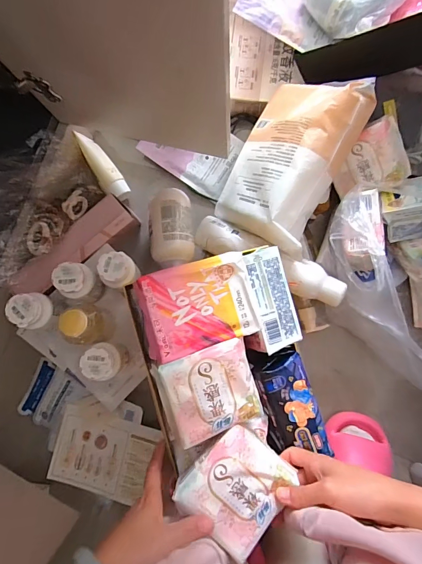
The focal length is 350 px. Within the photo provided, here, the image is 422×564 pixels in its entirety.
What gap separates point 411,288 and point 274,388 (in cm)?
33.9

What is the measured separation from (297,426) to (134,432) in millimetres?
287

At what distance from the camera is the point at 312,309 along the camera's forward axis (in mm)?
593

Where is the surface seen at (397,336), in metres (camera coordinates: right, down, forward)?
(0.262, 0.076, 0.487)

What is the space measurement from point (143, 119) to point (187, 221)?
0.222 m

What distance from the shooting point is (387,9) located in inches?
19.62

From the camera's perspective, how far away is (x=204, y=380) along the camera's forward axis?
0.375 metres

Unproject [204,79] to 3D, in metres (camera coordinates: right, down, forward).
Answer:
(-0.012, -0.345, 0.592)

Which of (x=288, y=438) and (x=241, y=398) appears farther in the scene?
(x=288, y=438)

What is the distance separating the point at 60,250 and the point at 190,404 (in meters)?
0.338

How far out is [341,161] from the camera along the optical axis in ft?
1.664

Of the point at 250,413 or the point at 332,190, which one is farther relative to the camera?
the point at 332,190

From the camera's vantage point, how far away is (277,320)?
0.429 metres

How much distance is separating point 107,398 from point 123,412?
0.165 feet

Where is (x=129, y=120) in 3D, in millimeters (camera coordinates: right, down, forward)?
(-147, -292, 629)

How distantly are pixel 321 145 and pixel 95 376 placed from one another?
42.5cm

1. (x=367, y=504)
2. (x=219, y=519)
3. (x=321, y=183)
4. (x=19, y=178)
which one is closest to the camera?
(x=367, y=504)

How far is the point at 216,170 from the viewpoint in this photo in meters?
0.630

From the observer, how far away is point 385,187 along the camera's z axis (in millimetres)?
530

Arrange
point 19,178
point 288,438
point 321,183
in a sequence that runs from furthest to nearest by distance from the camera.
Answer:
point 19,178 → point 321,183 → point 288,438

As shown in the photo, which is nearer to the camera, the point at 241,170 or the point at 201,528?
the point at 201,528

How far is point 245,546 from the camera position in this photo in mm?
361

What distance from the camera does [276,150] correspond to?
50.0 centimetres
